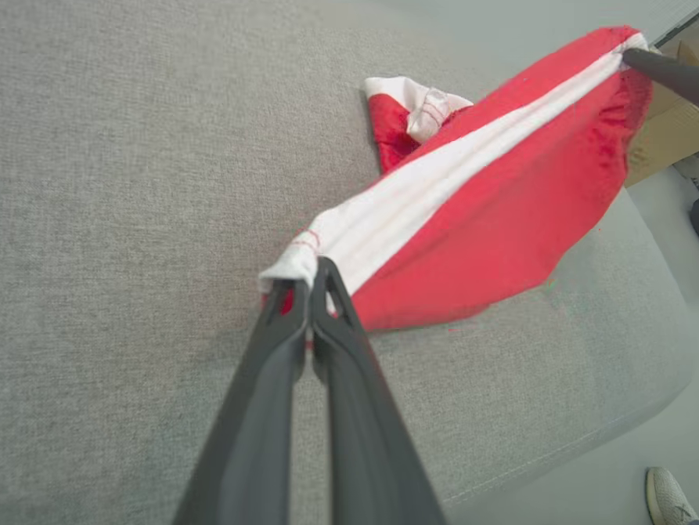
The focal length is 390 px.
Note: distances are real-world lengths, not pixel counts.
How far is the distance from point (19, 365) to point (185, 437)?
2.68 inches

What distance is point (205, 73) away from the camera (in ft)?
0.697

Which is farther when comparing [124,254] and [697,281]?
[697,281]

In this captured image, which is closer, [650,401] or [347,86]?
[347,86]

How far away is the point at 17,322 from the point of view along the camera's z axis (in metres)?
0.125

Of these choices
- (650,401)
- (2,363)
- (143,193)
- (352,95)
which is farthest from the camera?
(650,401)

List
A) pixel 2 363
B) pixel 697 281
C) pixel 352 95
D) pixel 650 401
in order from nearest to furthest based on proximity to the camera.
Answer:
1. pixel 2 363
2. pixel 352 95
3. pixel 650 401
4. pixel 697 281

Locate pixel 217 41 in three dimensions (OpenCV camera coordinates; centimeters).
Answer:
(-8.3, -14.1, 22.8)

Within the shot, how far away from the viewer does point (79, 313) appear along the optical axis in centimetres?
13.8

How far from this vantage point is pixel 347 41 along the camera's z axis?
1.018 ft

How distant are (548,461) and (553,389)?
50 millimetres

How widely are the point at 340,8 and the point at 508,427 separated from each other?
1.164 feet

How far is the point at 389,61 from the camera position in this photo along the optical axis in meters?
0.335

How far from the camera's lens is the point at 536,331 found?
12.34 inches

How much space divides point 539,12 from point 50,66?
2.945 ft

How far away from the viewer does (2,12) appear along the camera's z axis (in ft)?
0.507

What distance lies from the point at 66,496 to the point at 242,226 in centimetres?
13.1

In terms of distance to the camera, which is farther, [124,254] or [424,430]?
[424,430]

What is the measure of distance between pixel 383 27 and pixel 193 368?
347 mm

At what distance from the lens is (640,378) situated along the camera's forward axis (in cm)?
39.6

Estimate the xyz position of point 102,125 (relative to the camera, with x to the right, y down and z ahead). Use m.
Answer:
(-0.118, -0.066, 0.166)

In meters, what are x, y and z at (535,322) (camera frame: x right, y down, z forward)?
(0.142, 0.046, 0.316)

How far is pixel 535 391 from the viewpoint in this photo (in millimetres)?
293
